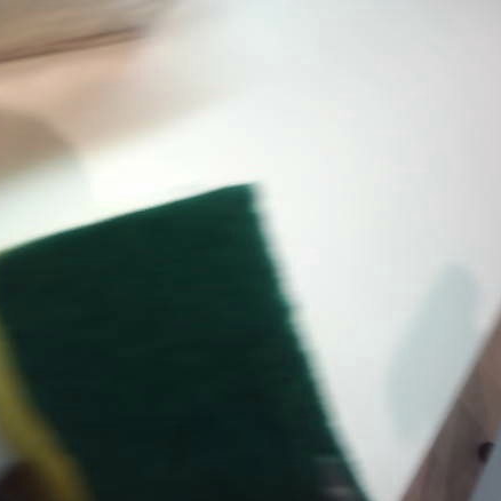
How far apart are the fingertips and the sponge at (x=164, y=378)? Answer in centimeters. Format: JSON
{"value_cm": 1.9}

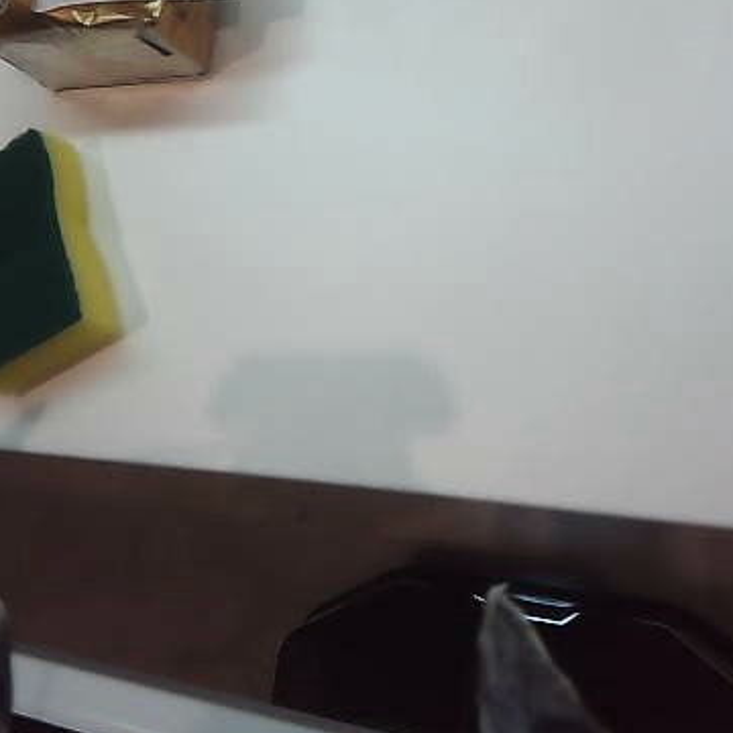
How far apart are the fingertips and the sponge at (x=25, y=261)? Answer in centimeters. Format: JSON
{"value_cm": 34.1}

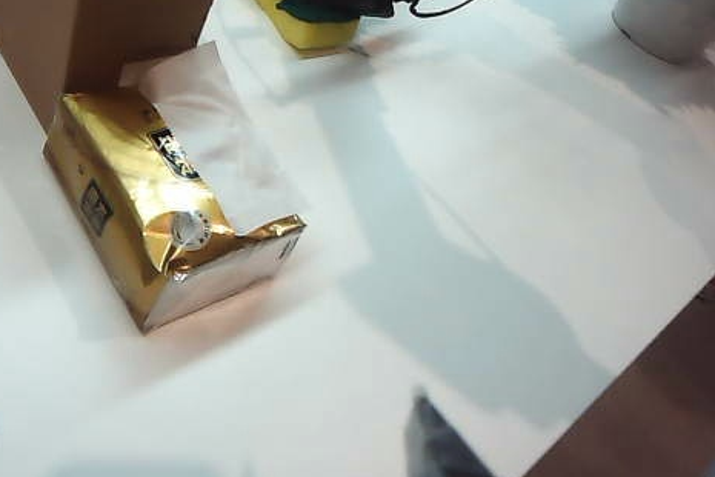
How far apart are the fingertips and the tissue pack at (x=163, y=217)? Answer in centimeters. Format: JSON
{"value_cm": 28.0}

